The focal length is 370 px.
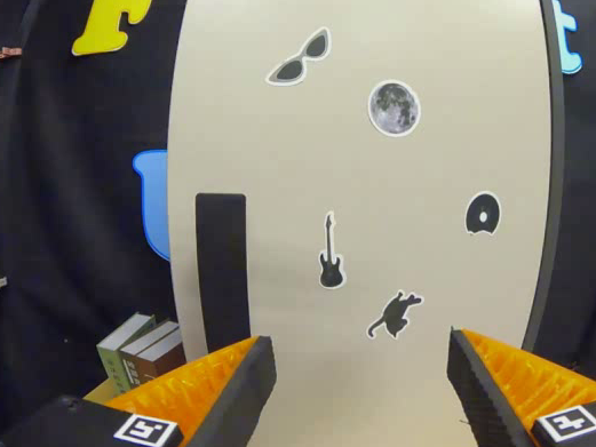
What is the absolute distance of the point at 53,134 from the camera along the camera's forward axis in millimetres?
701

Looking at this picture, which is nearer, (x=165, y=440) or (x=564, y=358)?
(x=165, y=440)

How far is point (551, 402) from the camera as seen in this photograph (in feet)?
0.247

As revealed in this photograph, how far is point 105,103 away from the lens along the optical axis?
0.696 m

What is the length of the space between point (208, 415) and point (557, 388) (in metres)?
0.102

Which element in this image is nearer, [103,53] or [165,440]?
[165,440]

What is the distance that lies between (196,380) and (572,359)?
1249 mm

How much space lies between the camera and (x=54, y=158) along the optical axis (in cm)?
71.0

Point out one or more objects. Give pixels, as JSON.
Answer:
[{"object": "shut cabinet door", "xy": [363, 215]}]

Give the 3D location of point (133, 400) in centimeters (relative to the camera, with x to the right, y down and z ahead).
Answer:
(-5.3, 6.3, 9.6)

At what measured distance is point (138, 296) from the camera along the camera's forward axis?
76.9 cm

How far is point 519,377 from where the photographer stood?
0.094 meters

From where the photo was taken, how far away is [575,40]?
69.2cm

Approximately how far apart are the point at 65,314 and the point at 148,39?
2.449 ft

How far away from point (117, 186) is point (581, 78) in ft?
3.886

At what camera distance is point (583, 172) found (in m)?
0.764

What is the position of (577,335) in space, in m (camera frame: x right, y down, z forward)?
(0.816, 0.428, 0.862)
